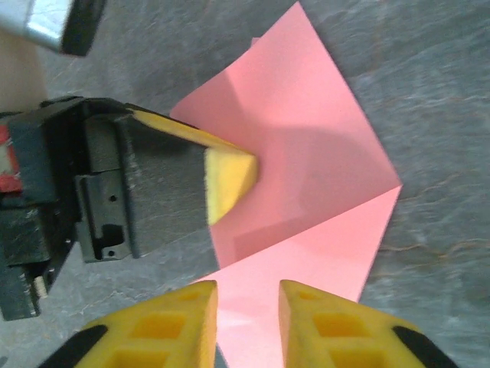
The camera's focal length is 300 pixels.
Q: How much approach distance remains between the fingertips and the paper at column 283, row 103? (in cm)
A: Close to 8.6 centimeters.
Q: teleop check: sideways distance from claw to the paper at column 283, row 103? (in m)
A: That's 0.018 meters right.
